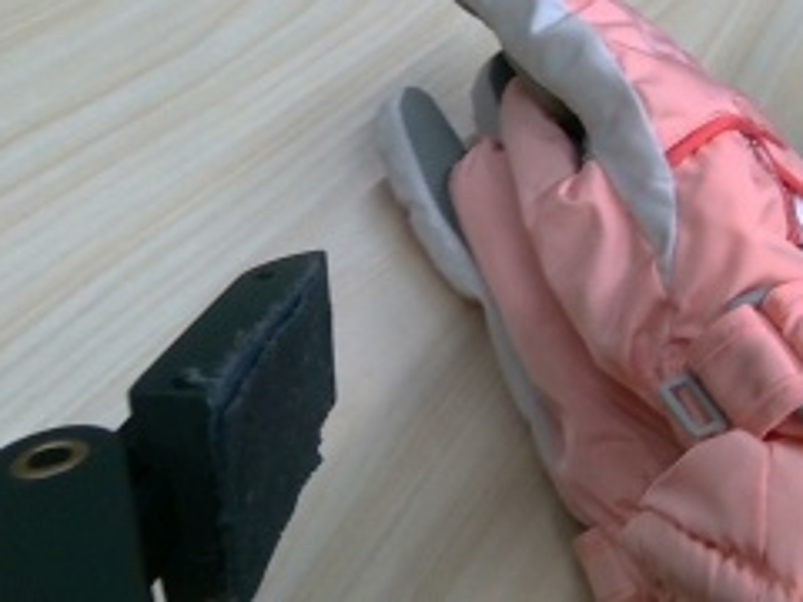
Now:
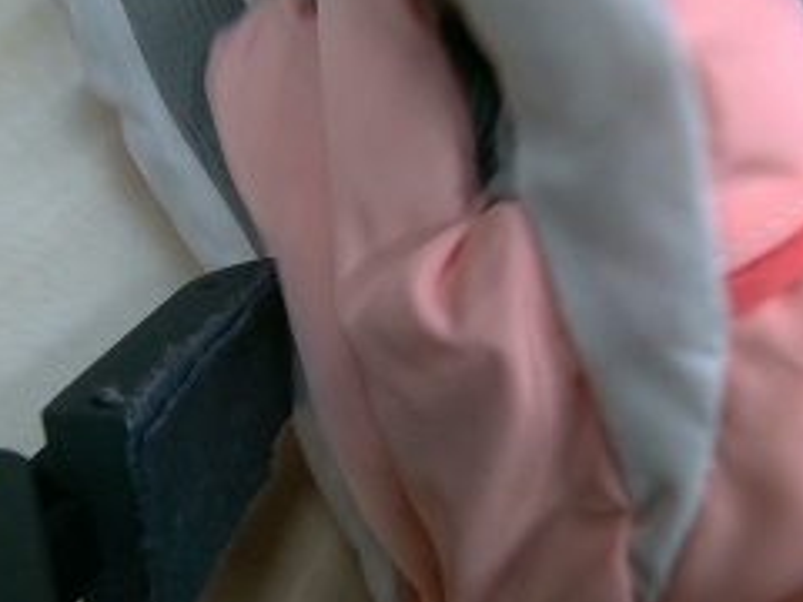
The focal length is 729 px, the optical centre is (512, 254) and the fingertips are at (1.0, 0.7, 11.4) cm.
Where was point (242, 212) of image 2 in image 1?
[468, 247]
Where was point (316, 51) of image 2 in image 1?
[504, 163]
